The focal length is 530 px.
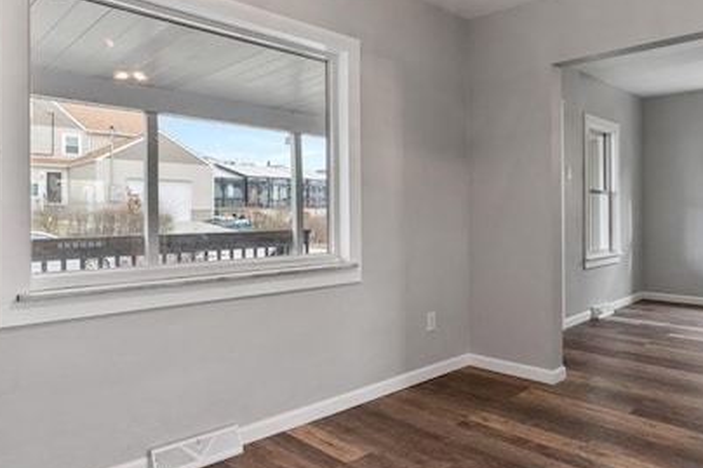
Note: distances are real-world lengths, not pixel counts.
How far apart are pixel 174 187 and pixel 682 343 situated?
4.16 meters

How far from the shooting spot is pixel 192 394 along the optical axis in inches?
102

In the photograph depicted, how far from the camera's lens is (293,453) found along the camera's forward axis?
8.63ft

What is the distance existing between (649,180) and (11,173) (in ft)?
21.5

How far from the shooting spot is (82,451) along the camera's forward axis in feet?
7.60

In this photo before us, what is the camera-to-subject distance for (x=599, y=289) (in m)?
5.58

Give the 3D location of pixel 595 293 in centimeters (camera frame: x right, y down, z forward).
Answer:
(266, 64, 551)

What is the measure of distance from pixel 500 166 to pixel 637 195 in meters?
3.63

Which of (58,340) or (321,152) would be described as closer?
(58,340)

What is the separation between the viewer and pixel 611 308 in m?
5.68

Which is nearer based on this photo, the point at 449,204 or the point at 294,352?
the point at 294,352

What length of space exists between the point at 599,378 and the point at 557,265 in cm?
86

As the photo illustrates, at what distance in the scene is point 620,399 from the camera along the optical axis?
3.09 meters

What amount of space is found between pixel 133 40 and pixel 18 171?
2.63 feet

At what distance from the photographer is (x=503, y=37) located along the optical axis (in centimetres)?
360

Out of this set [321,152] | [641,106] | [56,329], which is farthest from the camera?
[641,106]

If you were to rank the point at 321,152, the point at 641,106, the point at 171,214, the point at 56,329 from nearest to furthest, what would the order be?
the point at 56,329 → the point at 171,214 → the point at 321,152 → the point at 641,106

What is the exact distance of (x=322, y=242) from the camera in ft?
10.6

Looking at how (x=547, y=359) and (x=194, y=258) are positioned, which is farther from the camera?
(x=547, y=359)

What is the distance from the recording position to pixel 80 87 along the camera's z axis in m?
2.43

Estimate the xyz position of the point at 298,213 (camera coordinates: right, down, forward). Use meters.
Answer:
(-0.29, -0.12, 3.16)

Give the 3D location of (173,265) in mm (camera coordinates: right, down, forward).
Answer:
(-820, 145, 2646)

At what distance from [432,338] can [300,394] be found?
1.09 m
